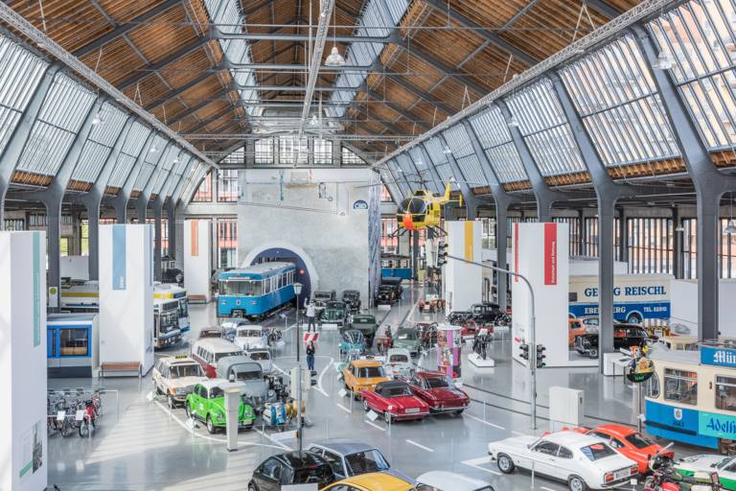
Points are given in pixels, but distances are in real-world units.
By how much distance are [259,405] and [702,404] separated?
1137 cm

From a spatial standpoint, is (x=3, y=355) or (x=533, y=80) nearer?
(x=3, y=355)

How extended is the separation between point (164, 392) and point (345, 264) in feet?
84.9

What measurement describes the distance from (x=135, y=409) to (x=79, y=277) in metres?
27.4

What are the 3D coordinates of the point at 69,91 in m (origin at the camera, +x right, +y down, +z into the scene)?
(-12.26, -6.32, 31.12)

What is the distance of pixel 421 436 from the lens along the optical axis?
62.7ft

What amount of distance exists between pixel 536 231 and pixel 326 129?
39.1 metres

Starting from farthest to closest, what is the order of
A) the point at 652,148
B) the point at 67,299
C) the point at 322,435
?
the point at 67,299, the point at 652,148, the point at 322,435

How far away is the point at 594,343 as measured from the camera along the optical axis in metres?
31.4

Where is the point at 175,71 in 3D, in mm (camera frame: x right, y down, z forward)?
(-9091, -8229, 35844)

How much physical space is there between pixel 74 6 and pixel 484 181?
89.1 ft

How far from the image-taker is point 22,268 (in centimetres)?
1397

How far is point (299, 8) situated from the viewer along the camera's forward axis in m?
42.6

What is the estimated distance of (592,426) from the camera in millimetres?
20188

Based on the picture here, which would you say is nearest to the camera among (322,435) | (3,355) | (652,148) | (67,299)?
(3,355)

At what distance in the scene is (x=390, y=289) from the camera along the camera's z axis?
5241cm

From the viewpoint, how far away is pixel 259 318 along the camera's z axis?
4103cm

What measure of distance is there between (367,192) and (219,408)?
95.2ft

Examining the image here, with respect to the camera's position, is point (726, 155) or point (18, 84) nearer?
point (726, 155)

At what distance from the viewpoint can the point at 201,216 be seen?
72.5 metres

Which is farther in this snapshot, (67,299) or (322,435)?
(67,299)

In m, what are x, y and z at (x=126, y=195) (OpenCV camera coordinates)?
(-15.20, -3.16, 47.59)

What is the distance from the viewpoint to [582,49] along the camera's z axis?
22.4 meters
